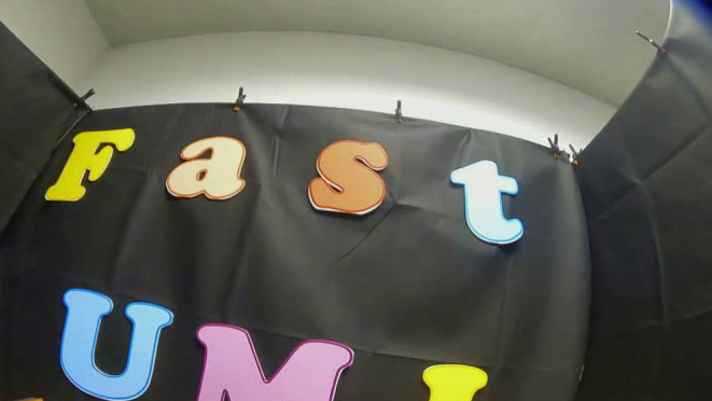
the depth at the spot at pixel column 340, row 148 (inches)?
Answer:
Approximately 26.7 inches
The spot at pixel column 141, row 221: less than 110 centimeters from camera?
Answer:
Yes
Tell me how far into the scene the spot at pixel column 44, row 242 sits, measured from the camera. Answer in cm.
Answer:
Approximately 65.7 centimeters
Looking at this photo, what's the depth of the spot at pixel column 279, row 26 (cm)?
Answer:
Approximately 145.7 centimeters
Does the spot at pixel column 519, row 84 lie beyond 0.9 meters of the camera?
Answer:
Yes
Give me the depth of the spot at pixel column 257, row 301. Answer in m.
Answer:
Approximately 0.539 meters
